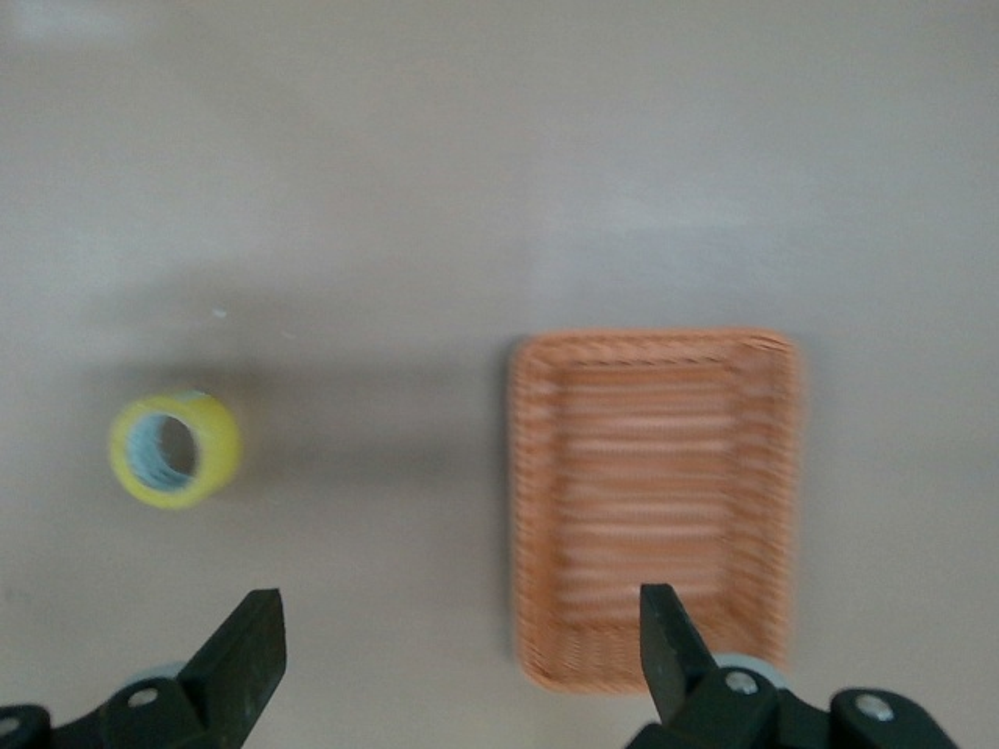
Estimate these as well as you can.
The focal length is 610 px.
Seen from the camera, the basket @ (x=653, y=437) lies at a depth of 0.58 m.
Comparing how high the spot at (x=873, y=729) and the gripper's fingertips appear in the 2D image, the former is lower.
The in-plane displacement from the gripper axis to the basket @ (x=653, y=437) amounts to 0.16 m right and 0.05 m down.
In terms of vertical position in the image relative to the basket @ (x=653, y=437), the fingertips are further down.
